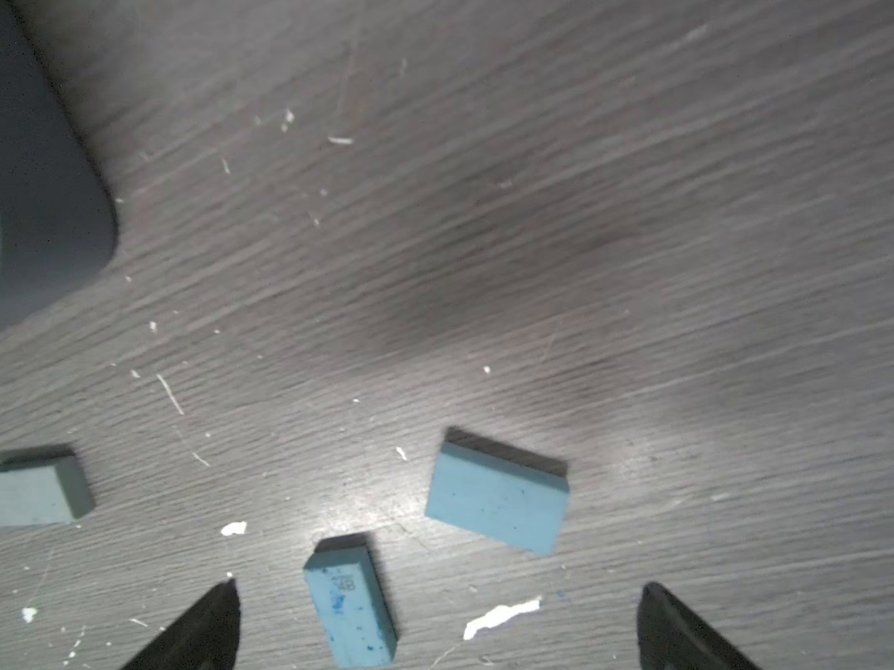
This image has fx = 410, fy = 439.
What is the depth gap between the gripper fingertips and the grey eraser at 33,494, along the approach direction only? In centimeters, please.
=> 7.2cm
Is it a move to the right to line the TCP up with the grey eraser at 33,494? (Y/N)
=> N
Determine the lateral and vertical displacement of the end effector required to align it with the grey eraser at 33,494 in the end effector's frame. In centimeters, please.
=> left 18.0cm / down 3.7cm
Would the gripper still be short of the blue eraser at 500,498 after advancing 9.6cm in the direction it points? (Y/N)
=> N
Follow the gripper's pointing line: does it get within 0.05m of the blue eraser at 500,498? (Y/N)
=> Y
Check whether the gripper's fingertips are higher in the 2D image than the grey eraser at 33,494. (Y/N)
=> N
